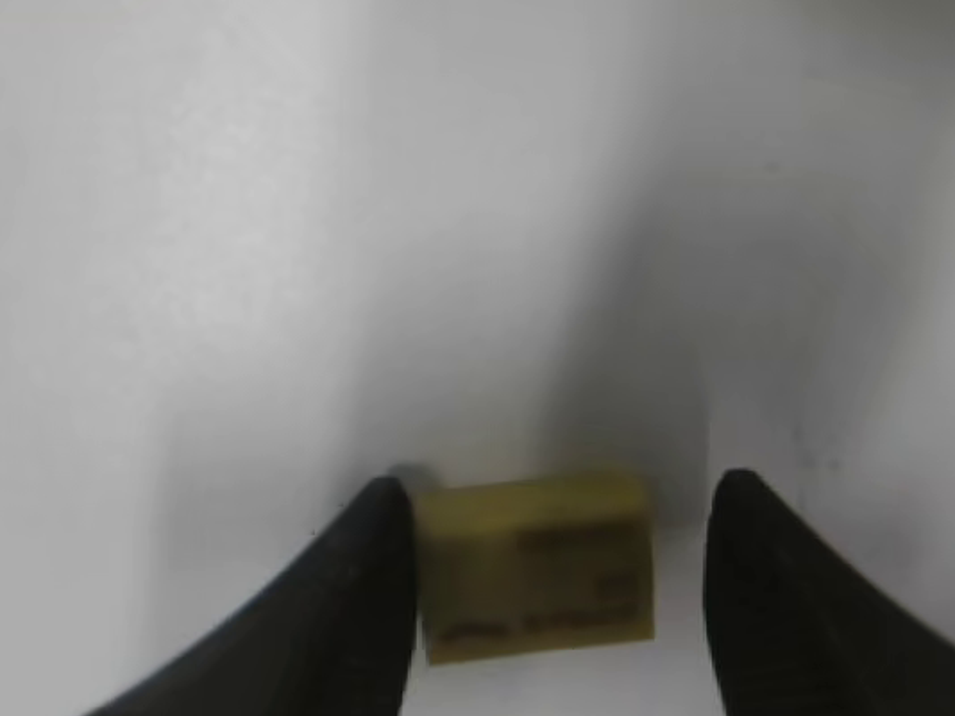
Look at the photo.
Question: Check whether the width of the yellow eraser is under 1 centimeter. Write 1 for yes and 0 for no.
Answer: 0

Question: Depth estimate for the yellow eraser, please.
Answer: I'd say 11.2 centimeters.

